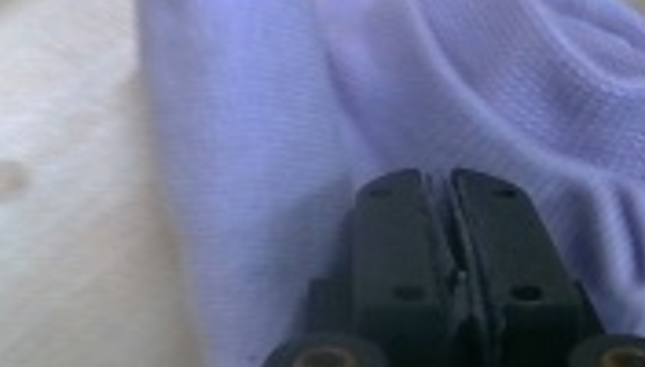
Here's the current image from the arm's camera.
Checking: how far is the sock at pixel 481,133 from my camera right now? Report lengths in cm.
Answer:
10.0 cm.
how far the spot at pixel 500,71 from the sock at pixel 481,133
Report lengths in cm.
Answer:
0.9 cm.
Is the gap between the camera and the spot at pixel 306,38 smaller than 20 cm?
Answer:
Yep.
